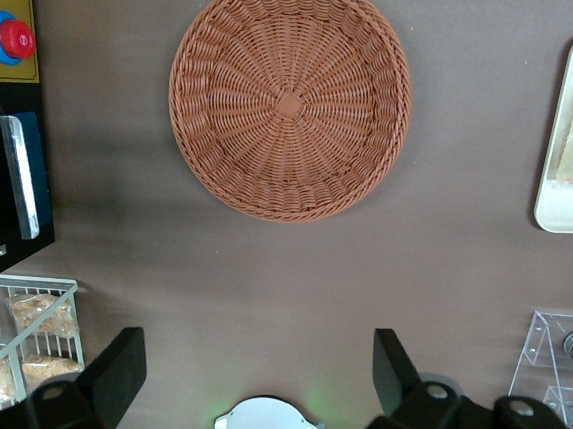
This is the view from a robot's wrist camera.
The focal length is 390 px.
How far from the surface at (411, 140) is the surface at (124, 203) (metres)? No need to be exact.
0.43 m
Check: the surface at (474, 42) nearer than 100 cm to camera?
yes
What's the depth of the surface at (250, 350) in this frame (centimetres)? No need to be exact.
66 cm
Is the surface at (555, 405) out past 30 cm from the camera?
yes
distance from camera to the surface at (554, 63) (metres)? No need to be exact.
0.48 m
